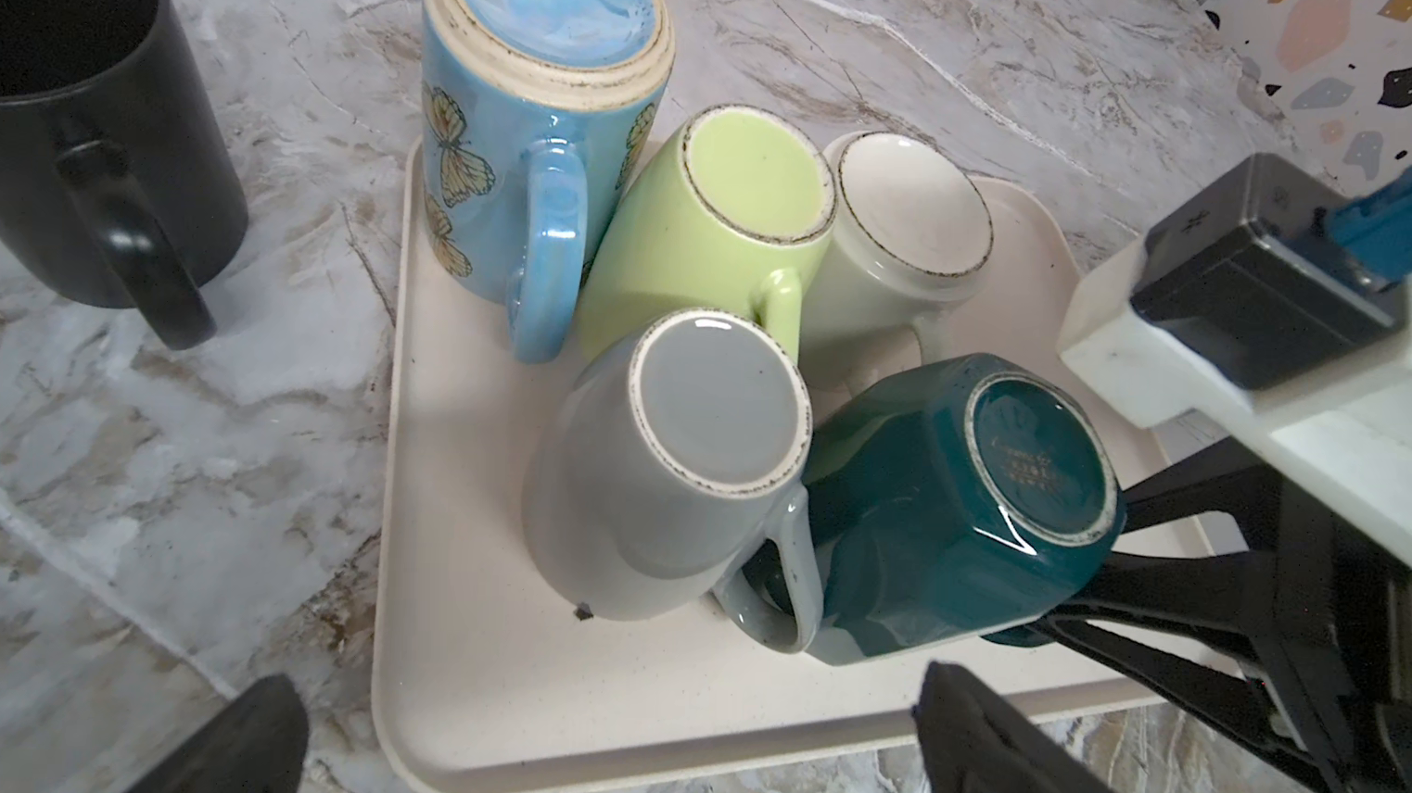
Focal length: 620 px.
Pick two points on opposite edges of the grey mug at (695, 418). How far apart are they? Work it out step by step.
Real size ~ 9.2 cm
Endpoints: (661, 613), (715, 309)
Apparent size = sqrt((715 - 661)**2 + (613 - 309)**2) = 309 px
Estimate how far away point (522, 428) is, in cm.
25.3
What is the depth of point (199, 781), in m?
0.072
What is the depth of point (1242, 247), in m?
0.110
